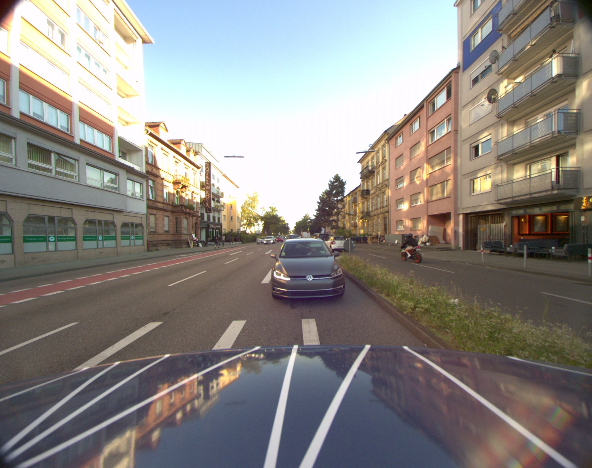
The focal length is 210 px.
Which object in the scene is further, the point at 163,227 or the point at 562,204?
the point at 163,227

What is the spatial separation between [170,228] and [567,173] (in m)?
33.7

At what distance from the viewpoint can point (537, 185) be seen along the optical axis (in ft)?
37.9

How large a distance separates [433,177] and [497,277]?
1604 cm

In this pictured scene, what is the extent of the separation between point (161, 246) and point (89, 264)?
1131cm

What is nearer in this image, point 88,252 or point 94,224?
point 88,252

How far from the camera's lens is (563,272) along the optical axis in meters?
8.63

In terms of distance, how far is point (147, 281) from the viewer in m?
8.63

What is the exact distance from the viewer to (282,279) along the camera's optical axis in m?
4.99

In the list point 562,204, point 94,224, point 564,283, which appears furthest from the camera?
point 94,224

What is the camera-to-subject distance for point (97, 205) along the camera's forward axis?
16.5 meters

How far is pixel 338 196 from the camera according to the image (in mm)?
49124

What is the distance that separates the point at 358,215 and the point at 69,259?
4400cm

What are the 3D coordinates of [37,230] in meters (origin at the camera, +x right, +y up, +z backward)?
(-16.25, 0.21, -13.39)

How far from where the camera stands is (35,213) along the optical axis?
42.3 feet

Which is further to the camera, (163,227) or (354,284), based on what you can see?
(163,227)

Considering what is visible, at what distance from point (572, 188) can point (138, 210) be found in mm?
31524

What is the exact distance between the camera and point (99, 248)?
1709cm

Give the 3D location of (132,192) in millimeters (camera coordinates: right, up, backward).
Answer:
(-15881, 4054, -20839)

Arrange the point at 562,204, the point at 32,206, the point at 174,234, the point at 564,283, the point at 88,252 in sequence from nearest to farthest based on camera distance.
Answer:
1. the point at 564,283
2. the point at 562,204
3. the point at 32,206
4. the point at 88,252
5. the point at 174,234

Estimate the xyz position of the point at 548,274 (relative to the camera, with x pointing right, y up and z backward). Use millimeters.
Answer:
(9981, -1615, -8397)

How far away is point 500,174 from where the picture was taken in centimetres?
1462

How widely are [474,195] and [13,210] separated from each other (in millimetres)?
30156
